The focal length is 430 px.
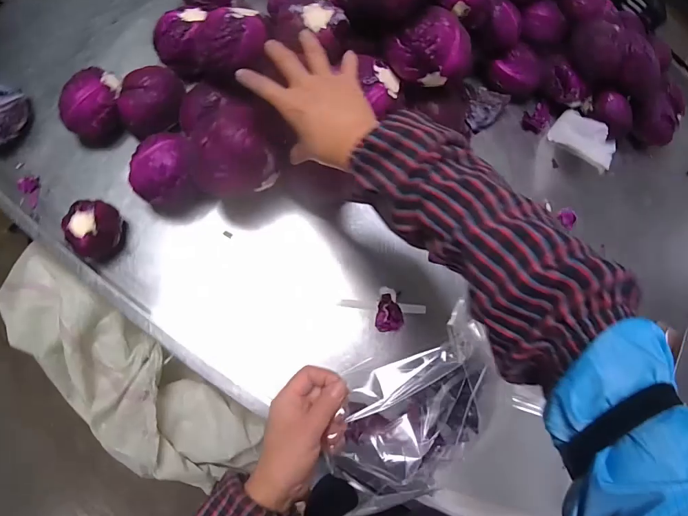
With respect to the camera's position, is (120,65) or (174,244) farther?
(120,65)

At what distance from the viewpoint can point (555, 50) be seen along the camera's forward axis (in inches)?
22.71

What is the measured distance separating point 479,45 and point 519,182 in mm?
240

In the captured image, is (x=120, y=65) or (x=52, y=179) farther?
(x=120, y=65)

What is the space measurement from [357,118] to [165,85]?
0.339m

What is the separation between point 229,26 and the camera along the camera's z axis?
45.7cm

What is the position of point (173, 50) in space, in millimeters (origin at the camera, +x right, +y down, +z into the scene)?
(-242, -318, 545)

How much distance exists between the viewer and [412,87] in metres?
0.524

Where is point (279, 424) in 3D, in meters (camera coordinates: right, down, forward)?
(-0.052, 0.142, 0.339)

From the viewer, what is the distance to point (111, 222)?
0.524 meters

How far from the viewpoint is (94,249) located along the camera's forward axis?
50.4cm

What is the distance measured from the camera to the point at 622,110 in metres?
0.616

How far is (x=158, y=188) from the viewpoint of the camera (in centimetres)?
50.6

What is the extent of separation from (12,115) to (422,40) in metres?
0.660

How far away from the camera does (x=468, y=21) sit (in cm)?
51.0

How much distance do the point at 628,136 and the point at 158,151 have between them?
0.803 metres

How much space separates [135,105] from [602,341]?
1.977ft

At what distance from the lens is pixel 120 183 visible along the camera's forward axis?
1.975ft

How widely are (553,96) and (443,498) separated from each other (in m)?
0.649

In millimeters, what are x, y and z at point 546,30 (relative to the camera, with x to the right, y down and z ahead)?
(337, -368, 556)
